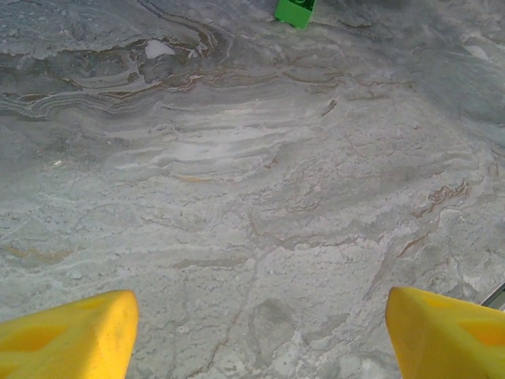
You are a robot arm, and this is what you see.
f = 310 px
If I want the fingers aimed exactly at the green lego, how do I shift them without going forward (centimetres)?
3.1 to the right / 9.7 up
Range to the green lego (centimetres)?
28.0
